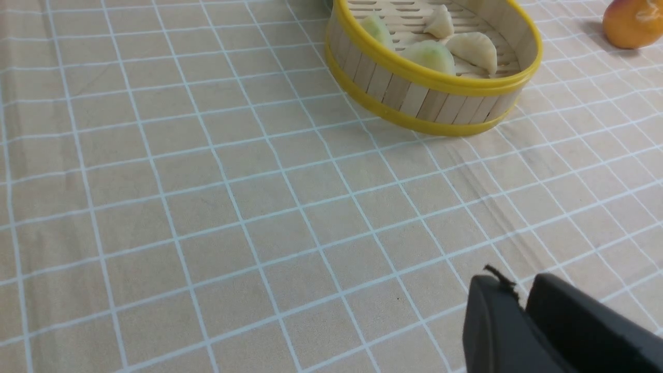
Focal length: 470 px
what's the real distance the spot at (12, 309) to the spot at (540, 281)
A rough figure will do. 0.30m.
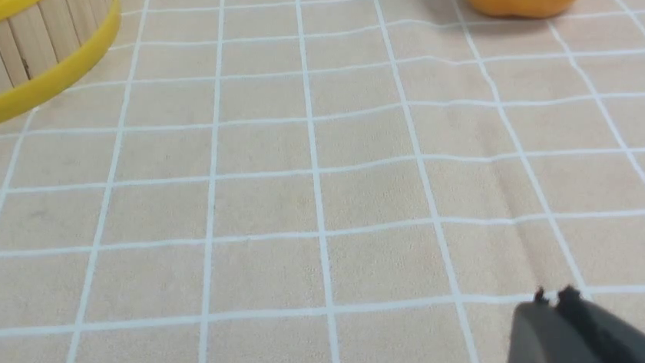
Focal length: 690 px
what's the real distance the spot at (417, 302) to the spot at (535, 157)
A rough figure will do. 0.10m.
